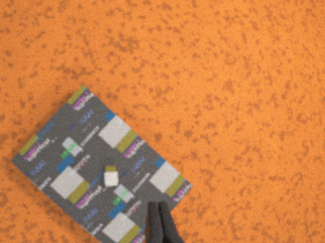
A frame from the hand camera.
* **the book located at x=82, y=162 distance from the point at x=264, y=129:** 34 cm.
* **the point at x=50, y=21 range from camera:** 44 cm.
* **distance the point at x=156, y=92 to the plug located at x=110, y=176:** 16 cm.
